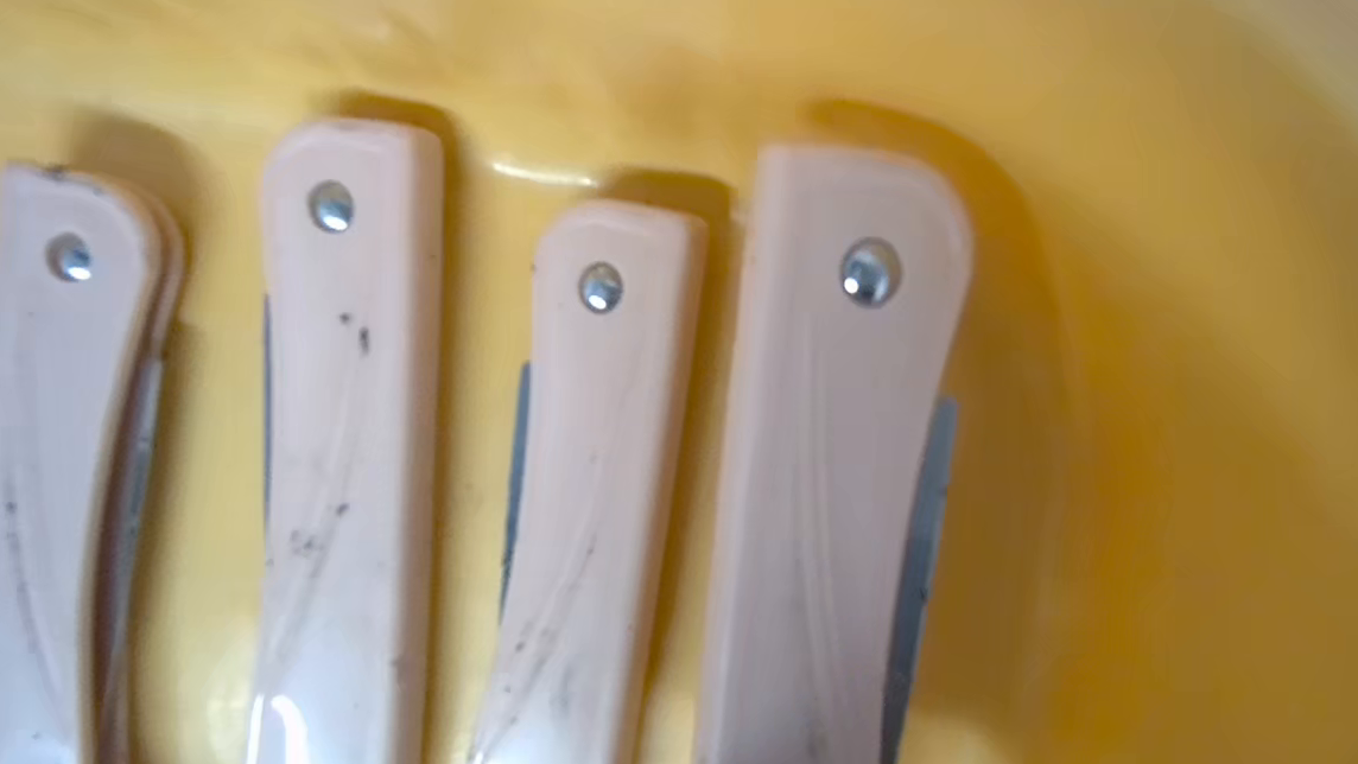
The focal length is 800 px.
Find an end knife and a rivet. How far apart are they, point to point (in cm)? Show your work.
End knife: pixel (832, 543), depth ≈ 8.4 cm
Rivet: pixel (870, 272), depth ≈ 8.2 cm
Gap across the image ≈ 2.6 cm
Depth gap = 8.4 - 8.2 = 0.2 cm
Straight-line distance = √(gap across the image² + depth gap²) = √(2.6² + 0.2²) = 2.6 cm
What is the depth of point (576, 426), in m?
0.102
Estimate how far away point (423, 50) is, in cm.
9.8
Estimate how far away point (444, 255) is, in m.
0.110
